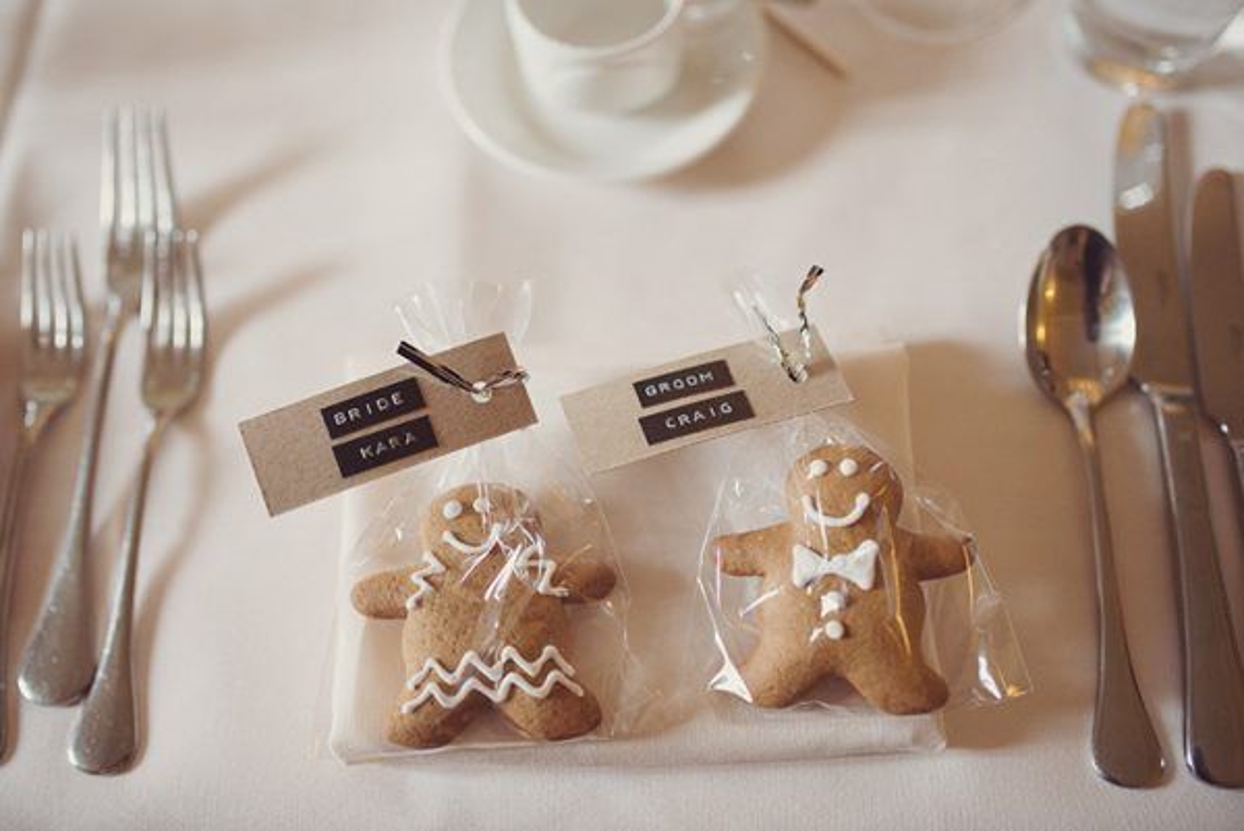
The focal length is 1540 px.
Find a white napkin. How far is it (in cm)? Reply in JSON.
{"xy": [656, 604], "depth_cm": 47.7}
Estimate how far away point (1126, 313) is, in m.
0.513
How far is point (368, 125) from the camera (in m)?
0.579
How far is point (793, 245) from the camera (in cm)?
55.3
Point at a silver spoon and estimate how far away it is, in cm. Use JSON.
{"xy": [1083, 384], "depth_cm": 51.1}
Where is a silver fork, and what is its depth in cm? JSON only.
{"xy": [125, 268], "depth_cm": 54.1}
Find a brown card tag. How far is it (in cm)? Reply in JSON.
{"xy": [380, 425], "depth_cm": 46.1}
